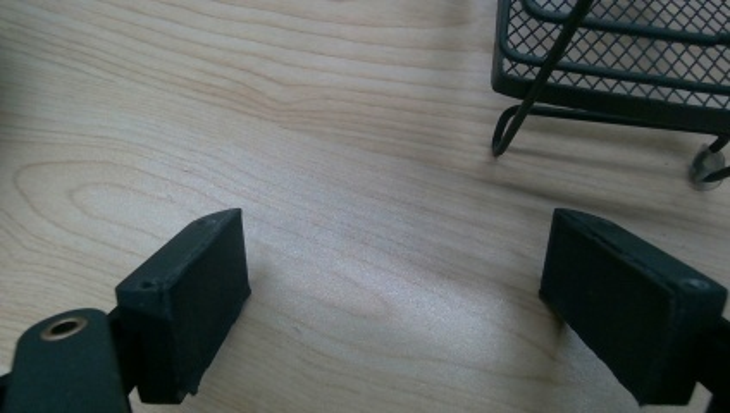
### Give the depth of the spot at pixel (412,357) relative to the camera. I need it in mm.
92 millimeters

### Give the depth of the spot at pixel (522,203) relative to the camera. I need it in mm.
112 millimeters

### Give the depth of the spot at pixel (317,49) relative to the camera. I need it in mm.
146 millimeters

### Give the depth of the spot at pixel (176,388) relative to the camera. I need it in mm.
63 millimeters

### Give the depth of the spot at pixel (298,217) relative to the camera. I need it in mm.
111 millimeters

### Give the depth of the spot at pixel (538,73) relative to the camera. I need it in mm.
95 millimeters

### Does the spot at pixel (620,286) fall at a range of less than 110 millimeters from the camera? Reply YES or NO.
YES

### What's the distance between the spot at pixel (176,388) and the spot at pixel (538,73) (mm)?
105 millimeters

